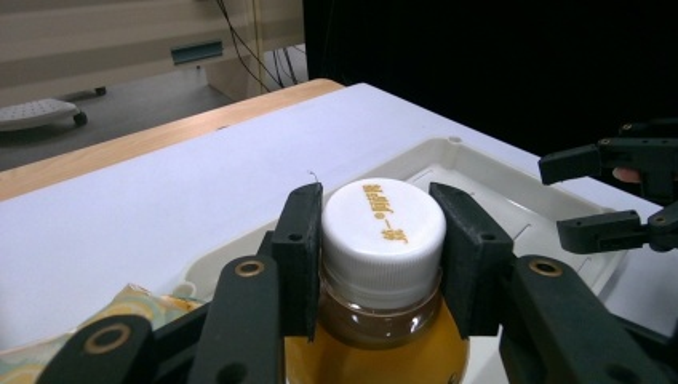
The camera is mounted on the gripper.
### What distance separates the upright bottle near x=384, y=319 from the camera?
8.5 cm

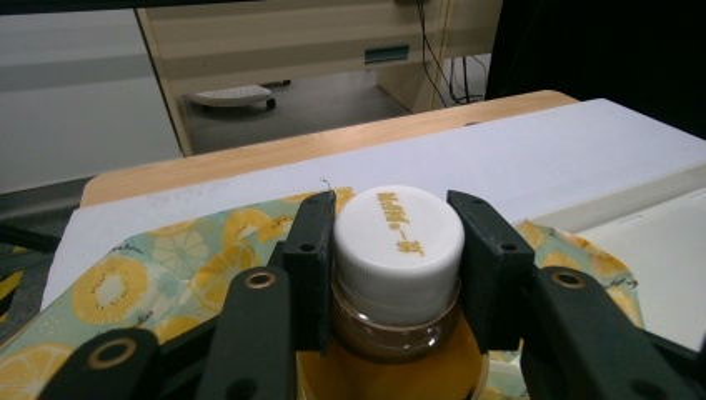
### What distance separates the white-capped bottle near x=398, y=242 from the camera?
8.3 cm

